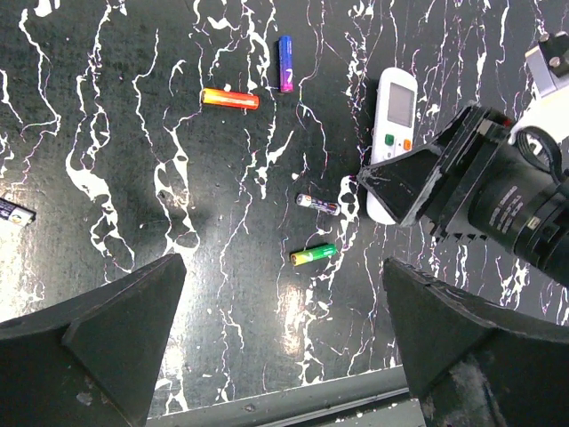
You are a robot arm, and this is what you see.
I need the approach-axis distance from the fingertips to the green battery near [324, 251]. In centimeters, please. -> About 9.8 centimeters.
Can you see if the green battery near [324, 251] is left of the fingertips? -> No.
